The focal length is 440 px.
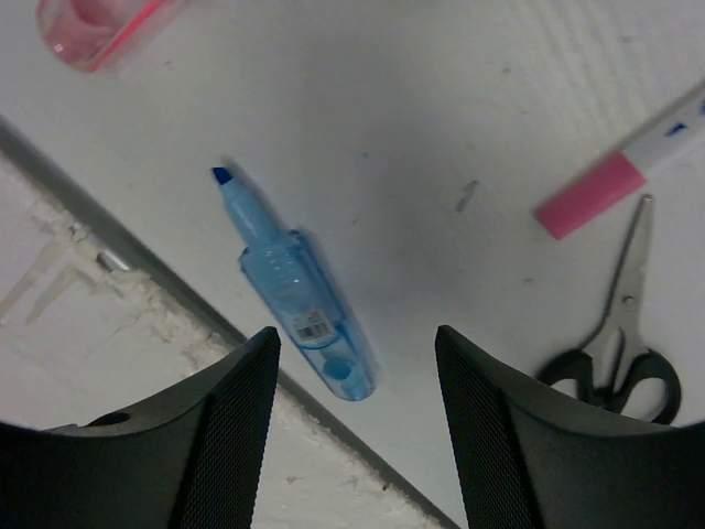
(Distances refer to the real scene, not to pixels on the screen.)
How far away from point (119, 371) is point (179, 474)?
170mm

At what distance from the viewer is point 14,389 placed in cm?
23.0

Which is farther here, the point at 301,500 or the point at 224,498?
the point at 301,500

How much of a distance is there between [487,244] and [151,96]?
0.123 meters

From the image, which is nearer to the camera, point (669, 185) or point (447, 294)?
point (669, 185)

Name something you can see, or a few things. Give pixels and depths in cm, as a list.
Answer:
- blue marker (292, 289): 16.1 cm
- white pen (617, 165): 12.9 cm

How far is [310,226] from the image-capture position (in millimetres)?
159

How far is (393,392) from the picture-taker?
201 millimetres

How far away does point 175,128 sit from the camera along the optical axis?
5.68 inches

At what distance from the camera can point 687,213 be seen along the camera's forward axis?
0.457ft

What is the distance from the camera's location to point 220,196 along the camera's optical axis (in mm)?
156

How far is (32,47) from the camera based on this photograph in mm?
136

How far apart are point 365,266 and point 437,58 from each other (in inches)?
2.95

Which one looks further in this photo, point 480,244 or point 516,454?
point 480,244

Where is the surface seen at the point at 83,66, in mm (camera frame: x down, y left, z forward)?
(-64, 86, 133)

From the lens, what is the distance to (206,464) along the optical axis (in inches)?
3.01

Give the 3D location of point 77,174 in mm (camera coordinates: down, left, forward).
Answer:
(-36, 105, 159)

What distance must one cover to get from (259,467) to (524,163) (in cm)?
12.0
